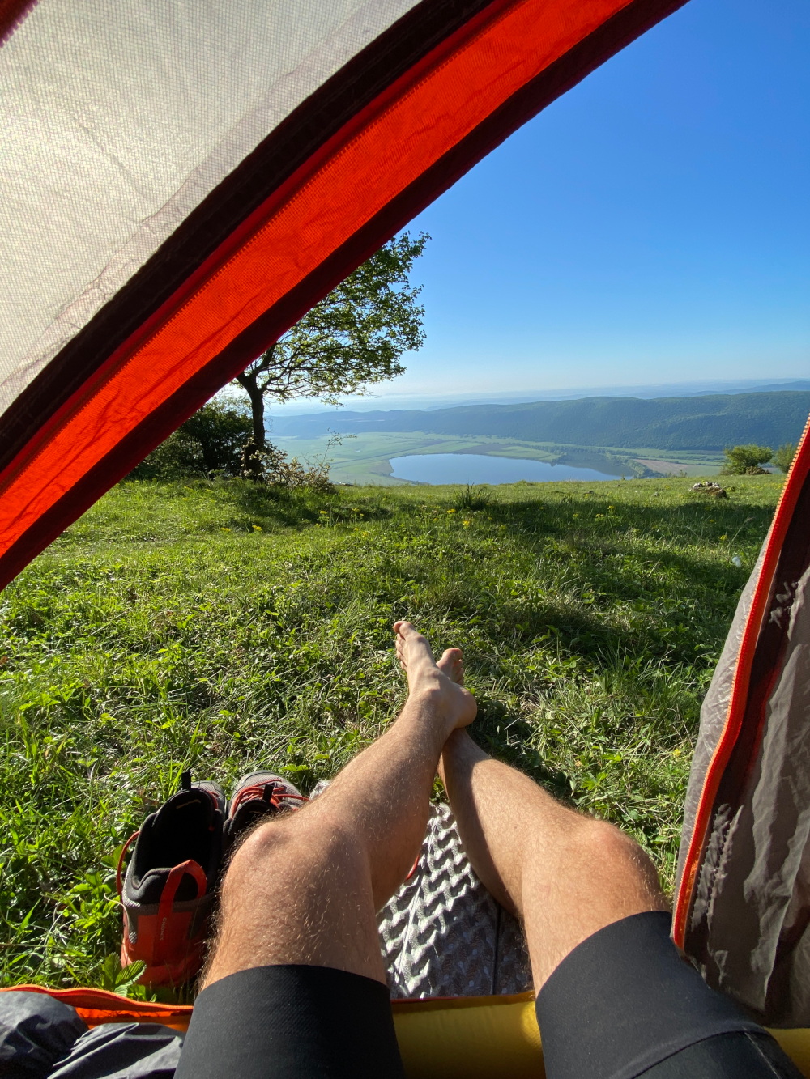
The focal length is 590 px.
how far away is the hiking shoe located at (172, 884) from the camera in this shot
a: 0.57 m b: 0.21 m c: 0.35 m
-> a: 0.57 m
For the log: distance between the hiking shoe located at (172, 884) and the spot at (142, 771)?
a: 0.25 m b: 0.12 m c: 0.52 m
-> a: 0.25 m
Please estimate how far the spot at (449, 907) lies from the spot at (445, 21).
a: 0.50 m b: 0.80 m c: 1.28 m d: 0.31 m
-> b: 0.80 m
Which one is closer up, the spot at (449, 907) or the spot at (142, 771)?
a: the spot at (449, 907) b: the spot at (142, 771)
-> a: the spot at (449, 907)
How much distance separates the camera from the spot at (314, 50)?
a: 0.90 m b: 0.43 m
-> b: 0.43 m
